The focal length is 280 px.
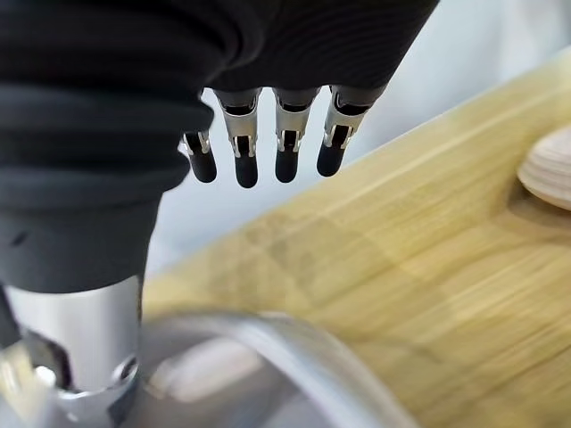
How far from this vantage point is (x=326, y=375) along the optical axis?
0.118m

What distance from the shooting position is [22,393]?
11.7cm

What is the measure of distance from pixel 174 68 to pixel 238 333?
0.359 feet

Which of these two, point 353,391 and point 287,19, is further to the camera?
point 353,391

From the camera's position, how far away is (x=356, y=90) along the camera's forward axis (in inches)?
3.51

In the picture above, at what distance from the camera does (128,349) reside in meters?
0.075

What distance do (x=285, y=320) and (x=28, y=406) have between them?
0.360 ft

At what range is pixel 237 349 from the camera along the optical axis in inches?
5.72

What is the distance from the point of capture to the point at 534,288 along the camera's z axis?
0.172 metres

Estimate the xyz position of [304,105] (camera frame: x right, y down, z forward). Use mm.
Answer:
(13, -50, 116)

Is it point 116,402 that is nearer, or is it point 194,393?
point 116,402

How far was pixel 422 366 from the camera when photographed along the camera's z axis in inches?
6.40

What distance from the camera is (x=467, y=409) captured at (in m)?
0.151

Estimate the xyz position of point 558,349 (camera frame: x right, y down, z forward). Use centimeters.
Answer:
(16.1, 6.9, 15.6)

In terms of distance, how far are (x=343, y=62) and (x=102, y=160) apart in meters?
0.062

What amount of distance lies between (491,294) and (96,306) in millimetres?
207

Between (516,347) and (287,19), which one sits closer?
(287,19)

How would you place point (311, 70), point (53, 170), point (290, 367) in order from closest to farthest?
point (53, 170)
point (311, 70)
point (290, 367)

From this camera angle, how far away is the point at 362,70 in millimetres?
78

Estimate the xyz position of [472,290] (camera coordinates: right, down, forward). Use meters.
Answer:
(0.125, 0.039, 0.176)

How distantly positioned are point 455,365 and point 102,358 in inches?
7.03

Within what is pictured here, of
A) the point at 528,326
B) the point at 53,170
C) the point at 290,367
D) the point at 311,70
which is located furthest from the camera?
the point at 528,326
